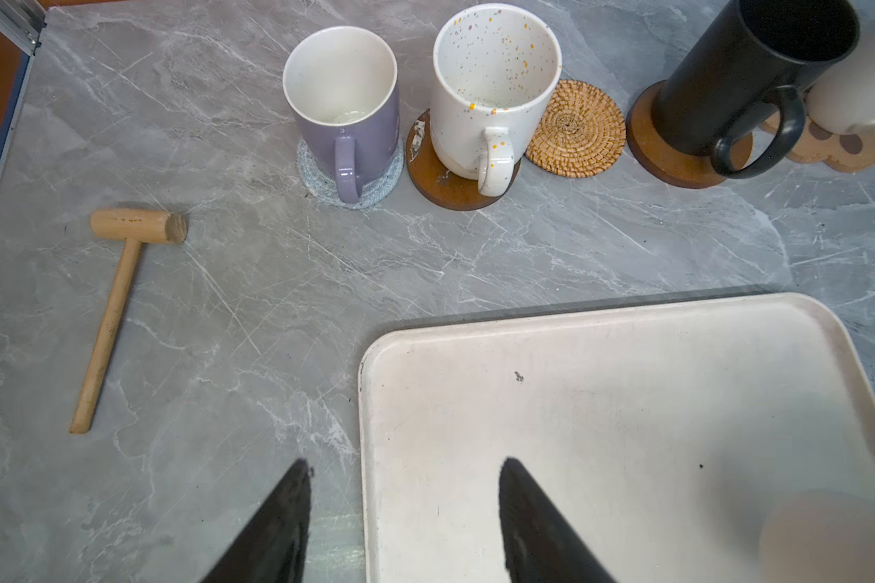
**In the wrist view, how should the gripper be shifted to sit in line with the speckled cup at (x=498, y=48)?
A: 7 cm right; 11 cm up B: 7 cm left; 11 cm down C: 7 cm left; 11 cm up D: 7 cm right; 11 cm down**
A

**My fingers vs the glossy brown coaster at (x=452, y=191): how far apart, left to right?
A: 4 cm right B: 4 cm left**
A

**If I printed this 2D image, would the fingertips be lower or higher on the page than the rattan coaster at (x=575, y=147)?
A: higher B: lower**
B

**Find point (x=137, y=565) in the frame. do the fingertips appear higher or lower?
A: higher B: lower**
A

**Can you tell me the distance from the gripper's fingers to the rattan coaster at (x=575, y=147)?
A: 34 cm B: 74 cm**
A

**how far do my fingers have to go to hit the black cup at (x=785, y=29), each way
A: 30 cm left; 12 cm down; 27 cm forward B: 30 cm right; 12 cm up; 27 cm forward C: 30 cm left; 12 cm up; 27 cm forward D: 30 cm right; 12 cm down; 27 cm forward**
B

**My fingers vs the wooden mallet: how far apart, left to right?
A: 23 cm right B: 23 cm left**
B

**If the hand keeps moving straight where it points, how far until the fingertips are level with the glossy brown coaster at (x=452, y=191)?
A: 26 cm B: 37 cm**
A

